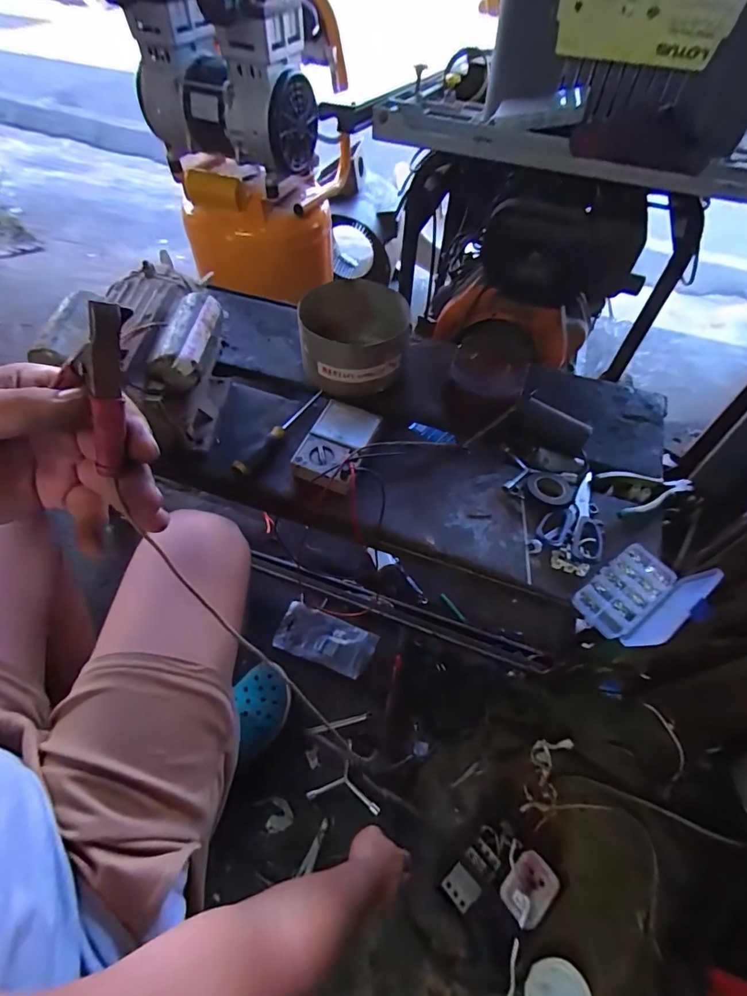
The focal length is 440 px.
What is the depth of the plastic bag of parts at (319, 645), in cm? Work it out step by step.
Edges: (281, 621), (370, 660)
True span across the view ≈ 19.6 cm
Apparent span = sqrt((370 - 281)^2 + (660 - 621)^2) = 97 px
Distance from the camera = focal length * true span / apparent span = 440 * 19.6 / 97 = 88.9 cm
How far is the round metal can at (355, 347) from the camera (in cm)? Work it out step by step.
Edges: (354, 280), (354, 399)
True span across the view ≈ 19.7 cm
Apparent span = 399 - 280 = 119 px
Distance from the camera = focal length * true span / apparent span = 440 * 19.7 / 119 = 72.8 cm
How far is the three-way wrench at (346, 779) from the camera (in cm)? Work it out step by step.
Edges: (307, 792), (378, 815)
True span across the view ≈ 12.7 cm
Apparent span = sqrt((378 - 307)^2 + (815 - 792)^2) = 75 px
Distance from the camera = focal length * true span / apparent span = 440 * 12.7 / 75 = 74.5 cm
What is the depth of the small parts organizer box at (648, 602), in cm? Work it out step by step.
Edges: (573, 605), (722, 573)
True span across the view ≈ 18.4 cm
Apparent span = sqrt((722 - 573)^2 + (605 - 573)^2) = 152 px
Distance from the camera = focal length * true span / apparent span = 440 * 18.4 / 152 = 53.3 cm
